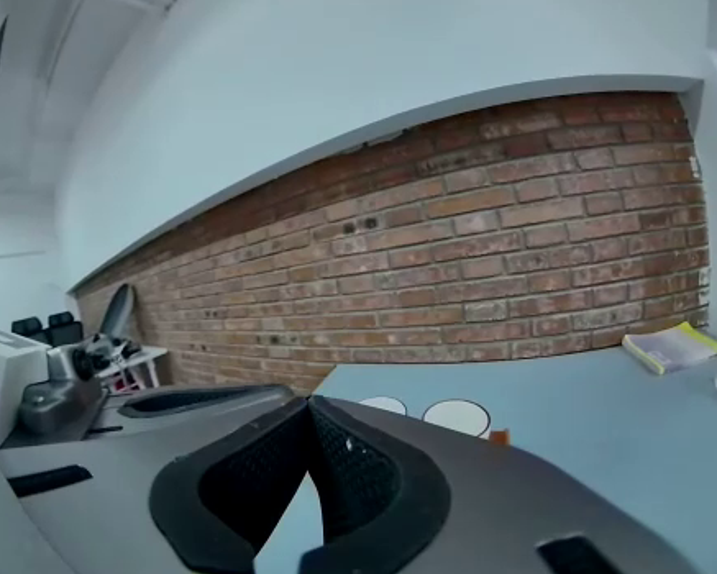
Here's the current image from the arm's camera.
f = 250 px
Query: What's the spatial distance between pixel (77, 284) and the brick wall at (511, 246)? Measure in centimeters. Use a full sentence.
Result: The direct distance between pixel (77, 284) and the brick wall at (511, 246) works out to 369.2cm.
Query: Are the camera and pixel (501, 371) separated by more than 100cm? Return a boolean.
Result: False
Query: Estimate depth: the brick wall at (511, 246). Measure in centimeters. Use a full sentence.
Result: The scene depth at the brick wall at (511, 246) is 60.8cm.
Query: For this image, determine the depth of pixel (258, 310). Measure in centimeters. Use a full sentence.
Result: Pixel (258, 310) is at a depth of 91.3cm.
